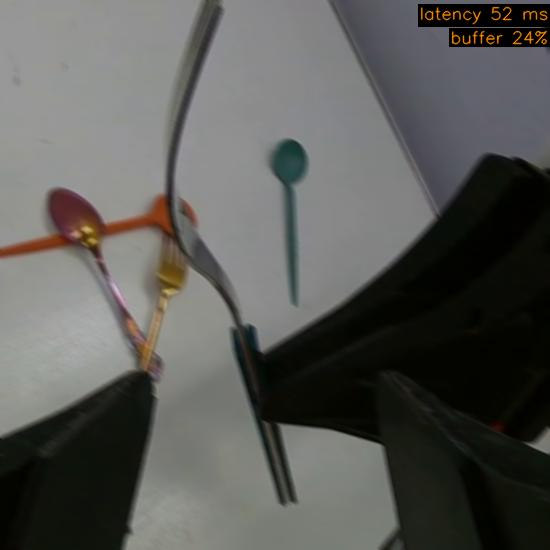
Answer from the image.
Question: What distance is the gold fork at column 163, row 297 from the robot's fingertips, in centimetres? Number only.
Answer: 27.8

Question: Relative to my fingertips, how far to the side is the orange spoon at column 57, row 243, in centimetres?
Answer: left: 15.8

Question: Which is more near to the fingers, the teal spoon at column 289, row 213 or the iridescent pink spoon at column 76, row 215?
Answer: iridescent pink spoon

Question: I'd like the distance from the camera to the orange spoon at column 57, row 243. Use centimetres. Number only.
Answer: 37.5

